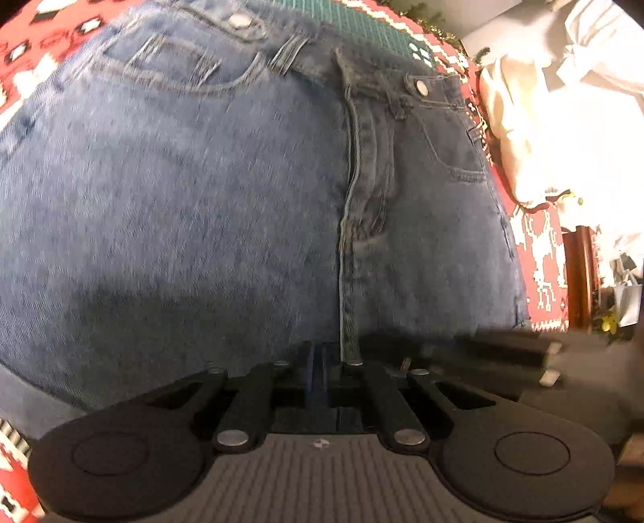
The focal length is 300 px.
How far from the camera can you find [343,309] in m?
0.175

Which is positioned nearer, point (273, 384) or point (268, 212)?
point (273, 384)

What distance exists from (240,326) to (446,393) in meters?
0.105

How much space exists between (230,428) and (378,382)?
0.154ft

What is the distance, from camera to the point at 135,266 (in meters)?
0.125

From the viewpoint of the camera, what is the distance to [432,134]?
23.8 centimetres

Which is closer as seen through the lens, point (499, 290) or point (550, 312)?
point (499, 290)

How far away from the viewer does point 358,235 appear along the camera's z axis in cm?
18.4

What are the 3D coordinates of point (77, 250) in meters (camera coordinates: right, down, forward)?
(-0.121, -0.015, 0.111)

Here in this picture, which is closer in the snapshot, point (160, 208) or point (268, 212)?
point (160, 208)

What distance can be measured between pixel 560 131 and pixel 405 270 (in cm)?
39.4

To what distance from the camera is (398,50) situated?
0.256 m

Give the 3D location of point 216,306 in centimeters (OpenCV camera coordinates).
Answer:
(-5.3, 1.3, 14.3)

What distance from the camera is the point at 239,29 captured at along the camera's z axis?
0.508 ft

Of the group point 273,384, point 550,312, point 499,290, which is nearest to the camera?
point 273,384

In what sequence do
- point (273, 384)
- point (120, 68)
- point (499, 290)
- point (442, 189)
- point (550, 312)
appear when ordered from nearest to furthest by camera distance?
point (273, 384), point (120, 68), point (442, 189), point (499, 290), point (550, 312)

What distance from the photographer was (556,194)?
34.6 cm

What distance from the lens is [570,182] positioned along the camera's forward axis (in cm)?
34.5

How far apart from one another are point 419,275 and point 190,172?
0.536 ft

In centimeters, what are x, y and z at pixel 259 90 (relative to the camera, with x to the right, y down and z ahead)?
(-4.0, -12.1, 16.0)

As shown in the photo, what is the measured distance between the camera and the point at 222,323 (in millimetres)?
144

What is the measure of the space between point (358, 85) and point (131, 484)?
0.255 meters

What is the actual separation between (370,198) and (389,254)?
0.039 meters
